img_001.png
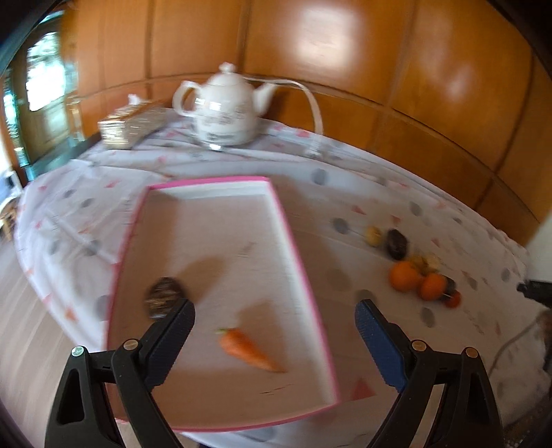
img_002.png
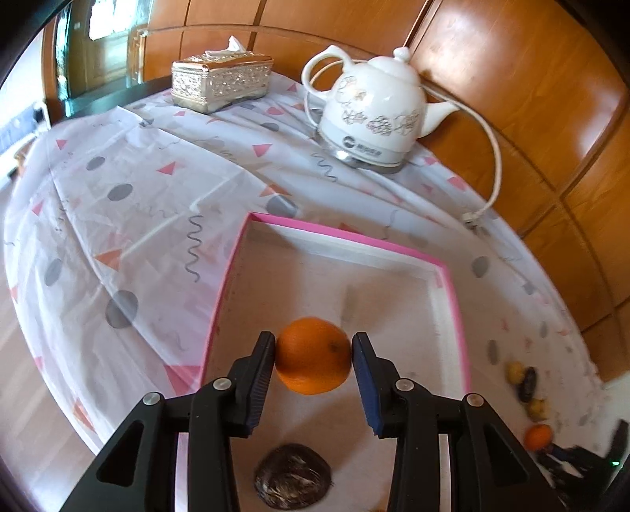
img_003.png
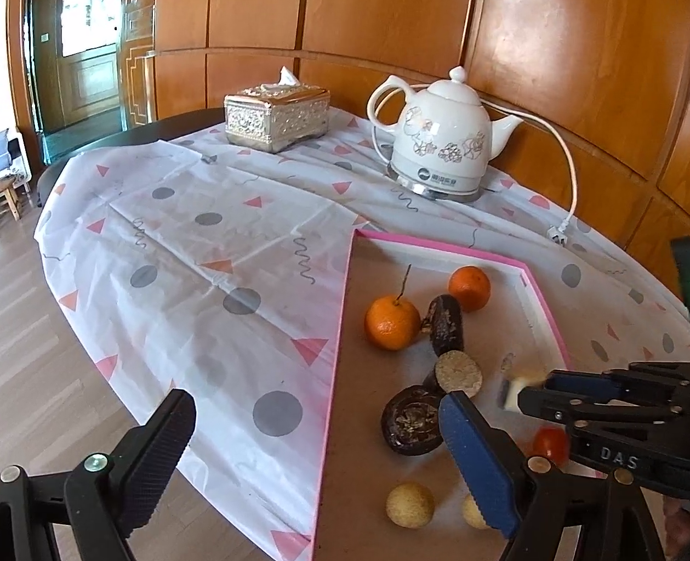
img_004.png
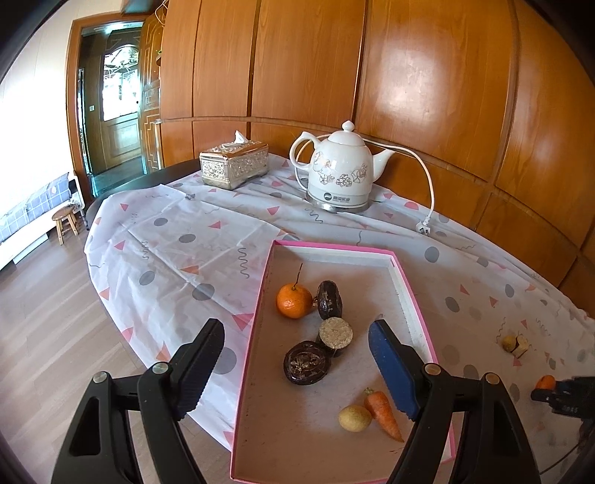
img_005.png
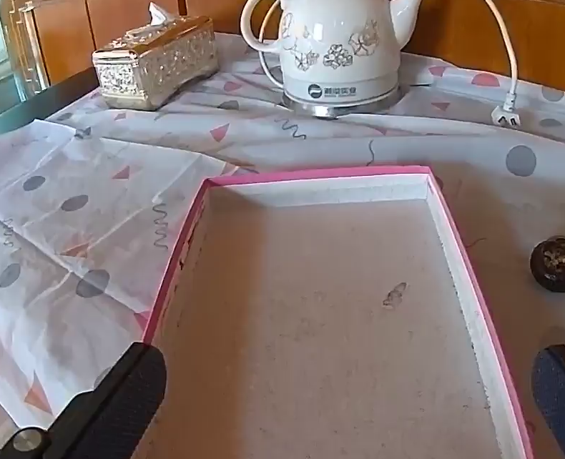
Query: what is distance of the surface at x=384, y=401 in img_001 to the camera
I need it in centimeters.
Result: ~14.3 cm
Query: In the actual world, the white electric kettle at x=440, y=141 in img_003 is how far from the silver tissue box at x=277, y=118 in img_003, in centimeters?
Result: ~26.0 cm
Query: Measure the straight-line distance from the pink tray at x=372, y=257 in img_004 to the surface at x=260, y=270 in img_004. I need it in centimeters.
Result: ~16.9 cm
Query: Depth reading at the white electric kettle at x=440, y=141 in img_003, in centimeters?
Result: ~42.6 cm
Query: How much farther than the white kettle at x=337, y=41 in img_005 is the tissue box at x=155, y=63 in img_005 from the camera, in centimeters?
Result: ~12.7 cm
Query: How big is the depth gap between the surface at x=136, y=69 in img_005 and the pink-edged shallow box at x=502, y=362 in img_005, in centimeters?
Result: ~37.0 cm
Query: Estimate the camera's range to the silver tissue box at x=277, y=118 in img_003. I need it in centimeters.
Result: ~49.6 cm
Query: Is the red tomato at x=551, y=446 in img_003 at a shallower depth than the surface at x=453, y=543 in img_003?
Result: No
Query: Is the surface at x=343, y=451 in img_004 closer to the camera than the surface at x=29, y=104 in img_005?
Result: Yes
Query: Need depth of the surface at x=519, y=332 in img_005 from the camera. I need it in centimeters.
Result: ~23.8 cm
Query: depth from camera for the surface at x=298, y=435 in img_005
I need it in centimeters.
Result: ~20.9 cm
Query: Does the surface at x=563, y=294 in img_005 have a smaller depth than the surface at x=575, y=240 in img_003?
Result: Yes
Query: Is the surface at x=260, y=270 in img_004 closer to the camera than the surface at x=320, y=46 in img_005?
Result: Yes
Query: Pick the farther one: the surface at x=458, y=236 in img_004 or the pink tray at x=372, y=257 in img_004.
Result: The surface at x=458, y=236 in img_004
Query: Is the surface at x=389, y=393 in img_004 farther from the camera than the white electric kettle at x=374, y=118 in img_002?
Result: No
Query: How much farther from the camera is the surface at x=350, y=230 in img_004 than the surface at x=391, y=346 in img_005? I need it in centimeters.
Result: 15.9 cm
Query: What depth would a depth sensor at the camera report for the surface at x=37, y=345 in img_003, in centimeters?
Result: ~70.7 cm
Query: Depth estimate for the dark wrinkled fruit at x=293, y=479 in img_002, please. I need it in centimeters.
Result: ~9.4 cm
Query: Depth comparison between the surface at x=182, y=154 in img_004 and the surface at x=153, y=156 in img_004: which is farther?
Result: The surface at x=153, y=156 in img_004
